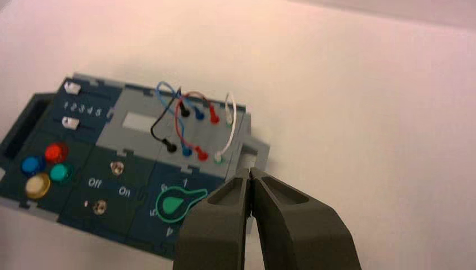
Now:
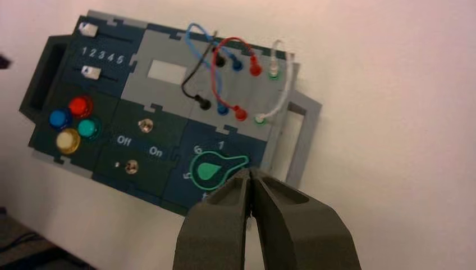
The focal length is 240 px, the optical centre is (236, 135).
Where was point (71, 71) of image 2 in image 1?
[51, 122]
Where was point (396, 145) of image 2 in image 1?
[338, 181]
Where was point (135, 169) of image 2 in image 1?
[103, 209]
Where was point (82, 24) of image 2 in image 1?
[67, 84]
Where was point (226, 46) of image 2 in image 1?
[190, 101]
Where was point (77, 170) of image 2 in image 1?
[43, 214]
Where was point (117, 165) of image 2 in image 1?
[85, 205]
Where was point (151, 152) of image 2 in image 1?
[120, 192]
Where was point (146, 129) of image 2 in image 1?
[116, 171]
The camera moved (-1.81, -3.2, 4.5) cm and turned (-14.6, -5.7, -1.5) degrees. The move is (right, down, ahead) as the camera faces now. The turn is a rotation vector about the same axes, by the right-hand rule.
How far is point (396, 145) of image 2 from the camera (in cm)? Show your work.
In image 1: (338, 181)
Lens distortion: small
Corrected for the turn = (338, 181) rotated by (14.6, 5.7, 1.5) degrees = (365, 123)
Parallax in x = 365 - 396 = -31 px
Pixels from centre = 365 - 236 = 129 px
Depth = (focal length * move right - pixels from centre * move ahead) / parallax = (240 * (-1.81) - 129 * 4.5) / (-31) = (-434.4 - 580.5) / (-31) = -1014.9 / (-31) = 32.7 cm
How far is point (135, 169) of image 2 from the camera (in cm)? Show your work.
In image 1: (103, 209)
Lens distortion: small
Corrected for the turn = (103, 209) rotated by (14.6, 5.7, 1.5) degrees = (136, 141)
Parallax in y = 141 - 169 = -28 px
Pixels from centre = 141 - 135 = 6 px
Depth = (focal length * move down - pixels from centre * move ahead) / parallax = (240 * (-3.2) - 6 * 4.5) / (-28) = (-768 - 27) / (-28) = -795 / (-28) = 28.4 cm
